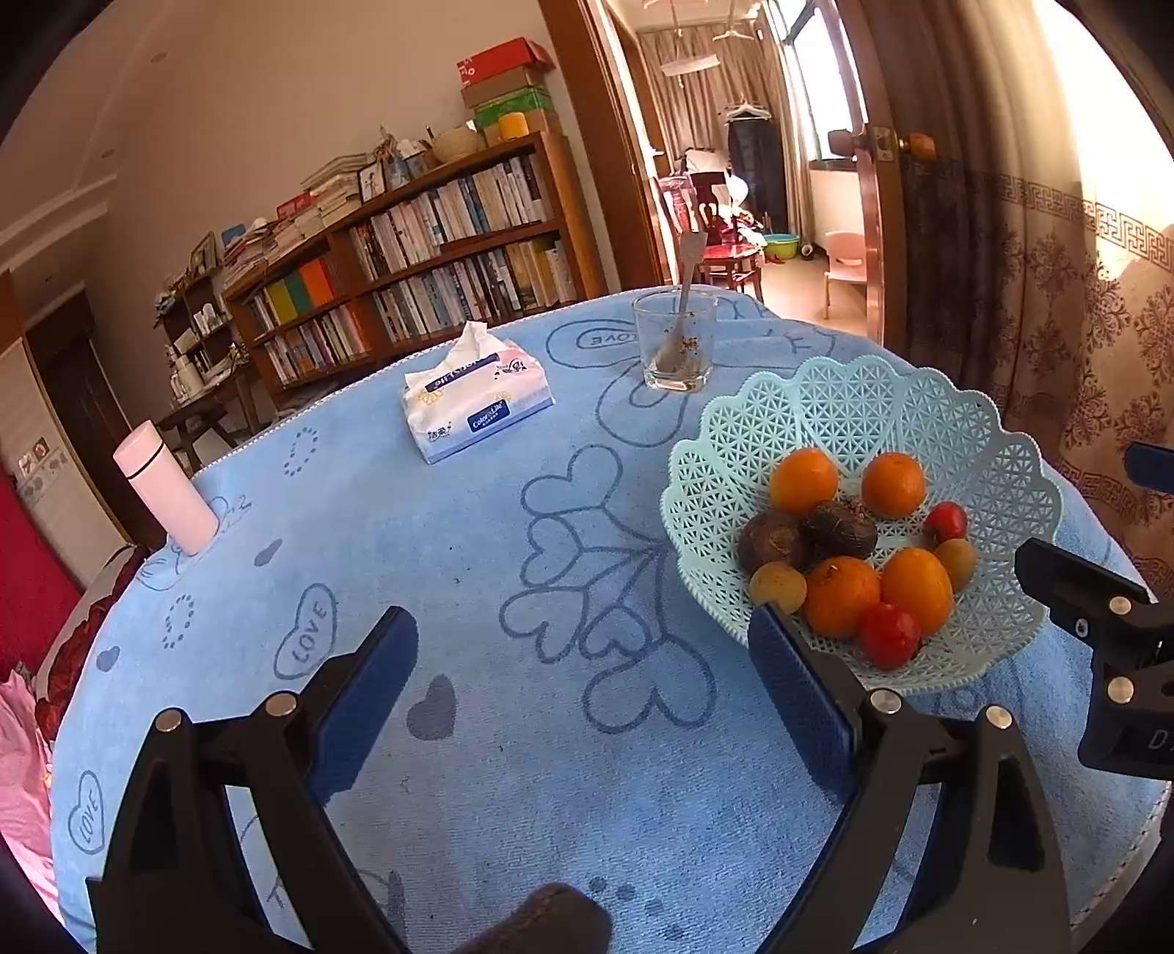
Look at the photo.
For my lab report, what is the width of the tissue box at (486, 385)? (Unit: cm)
12
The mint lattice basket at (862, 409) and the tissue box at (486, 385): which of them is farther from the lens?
tissue box
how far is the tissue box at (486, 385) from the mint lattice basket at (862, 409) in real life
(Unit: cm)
29
